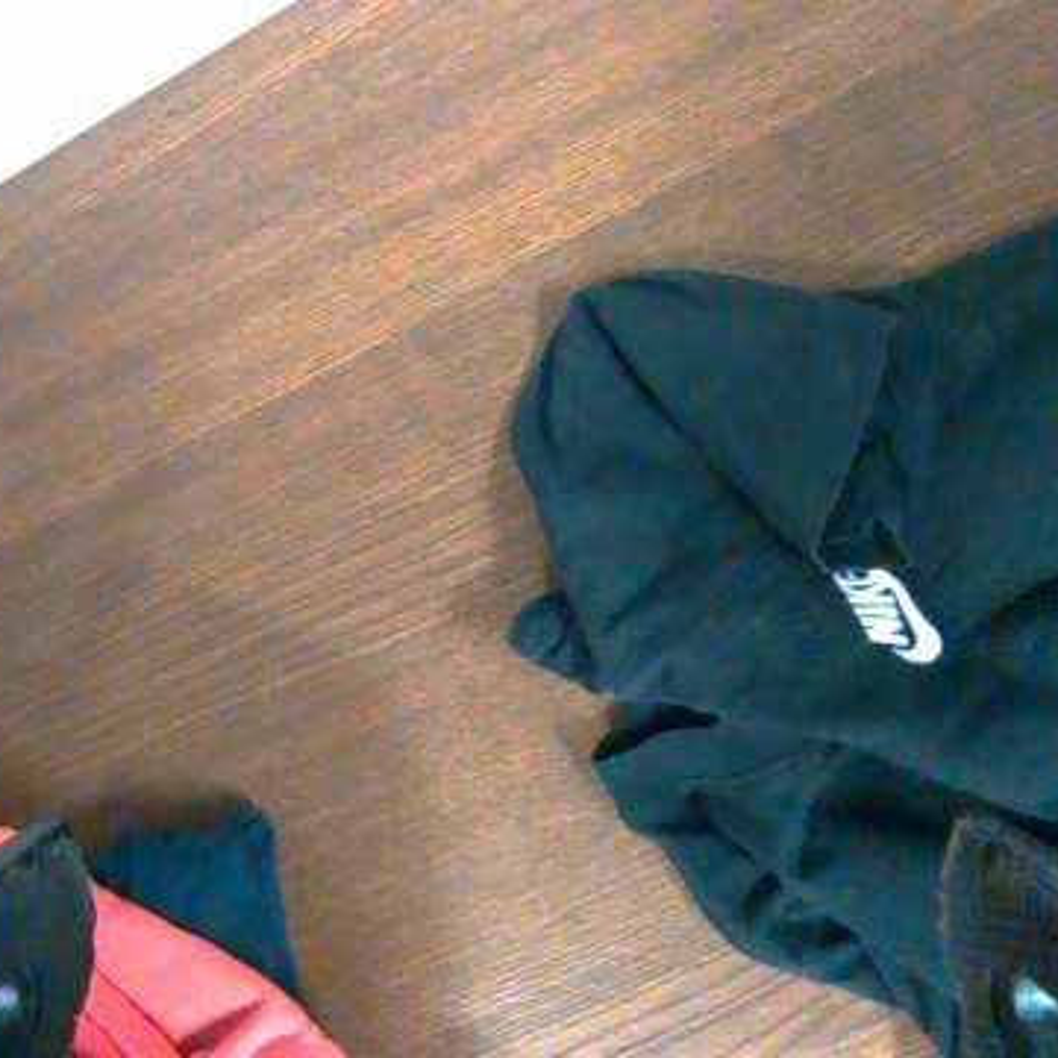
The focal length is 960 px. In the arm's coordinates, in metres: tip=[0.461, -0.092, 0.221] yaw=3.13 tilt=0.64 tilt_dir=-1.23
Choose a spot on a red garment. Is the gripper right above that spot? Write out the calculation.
Red garment: pixel (183, 1003)
Spot straight below the gripper: (690, 731)
Offset right in the picture ~ -0.148 m
Offset up in the picture ~ -0.083 m
Picture right, in the arm's axes = (cos(yaw), sin(yaw)) = (cos(3.13), sin(3.13)) = (-1.000, 0.012)
Picture up, in the arm's axes = (-sin(yaw), cos(yaw)) = (-0.012, -1.000)
Move = offset right * picture right + offset up * picture up = -0.148 * (-1.000, 0.012) + (-0.083) * (-0.012, -1.000) = (0.149, 0.081) m
Target = tip + move = (0.461, -0.092) + (0.149, 0.081) = (0.610, -0.011) m
Length of the move = sqrt(0.149**2 + 0.081**2) = 0.170 m
Lined up (within 0.02 m)? 0.170 >= 0.02, so no
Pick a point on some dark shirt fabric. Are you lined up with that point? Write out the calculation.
Dark shirt fabric: pixel (198, 877)
Spot straight below the gripper: (690, 731)
Offset right in the picture ~ -0.158 m
Offset up in the picture ~ -0.050 m
Picture right, in the arm's axes = (cos(yaw), sin(yaw)) = (cos(3.13), sin(3.13)) = (-1.000, 0.012)
Picture up, in the arm's axes = (-sin(yaw), cos(yaw)) = (-0.012, -1.000)
Move = offset right * picture right + offset up * picture up = -0.158 * (-1.000, 0.012) + (-0.050) * (-0.012, -1.000) = (0.159, 0.048) m
Target = tip + move = (0.461, -0.092) + (0.159, 0.048) = (0.620, -0.044) m
Length of the move = sqrt(0.159**2 + 0.048**2) = 0.166 m
Lined up (within 0.02 m)? 0.166 >= 0.02, so no
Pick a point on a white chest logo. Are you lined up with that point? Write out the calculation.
White chest logo: pixel (883, 603)
Spot straight below the gripper: (690, 731)
Offset right in the picture ~ 0.061 m
Offset up in the picture ~ 0.042 m
Picture right, in the arm's axes = (cos(yaw), sin(yaw)) = (cos(3.13), sin(3.13)) = (-1.000, 0.012)
Picture up, in the arm's axes = (-sin(yaw), cos(yaw)) = (-0.012, -1.000)
Move = offset right * picture right + offset up * picture up = 0.061 * (-1.000, 0.012) + 0.042 * (-0.012, -1.000) = (-0.062, -0.041) m
Target = tip + move = (0.461, -0.092) + (-0.062, -0.041) = (0.399, -0.133) m
Length of the move = sqrt((-0.062)**2 + (-0.041)**2) = 0.074 m
Lined up (within 0.02 m)? 0.074 >= 0.02, so no
